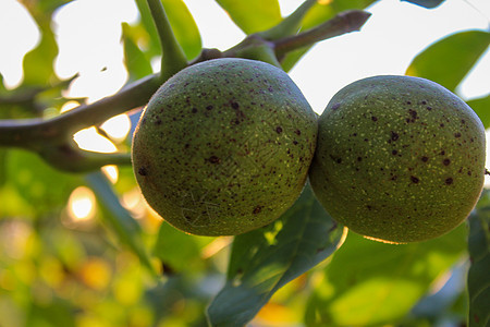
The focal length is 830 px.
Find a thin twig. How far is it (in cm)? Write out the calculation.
Location: (322, 32)
Edge pixels: (274, 50), (369, 13)
Size in pixels = sqrt((369 - 274)^2 + (50 - 13)^2) = 102 px
Actual size ≈ 2.9 cm
Distance from the camera = focal length * actual size / size in pixels = 830 * 2.9 / 102 = 23.6 cm
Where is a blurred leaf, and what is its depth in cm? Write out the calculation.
Location: (119, 218)
Edge pixels: (90, 173), (155, 275)
Size in pixels = sqrt((155 - 90)^2 + (275 - 173)^2) = 121 px
Actual size ≈ 4.6 cm
Distance from the camera = focal length * actual size / size in pixels = 830 * 4.6 / 121 = 31.6 cm
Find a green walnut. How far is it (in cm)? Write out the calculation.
Location: (223, 147)
Edge pixels: (147, 202), (299, 93)
Size in pixels = sqrt((299 - 147)^2 + (202 - 93)^2) = 187 px
Actual size ≈ 4.6 cm
Distance from the camera = focal length * actual size / size in pixels = 830 * 4.6 / 187 = 20.4 cm
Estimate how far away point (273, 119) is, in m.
0.201
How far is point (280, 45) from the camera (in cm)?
24.1
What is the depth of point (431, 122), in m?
0.204
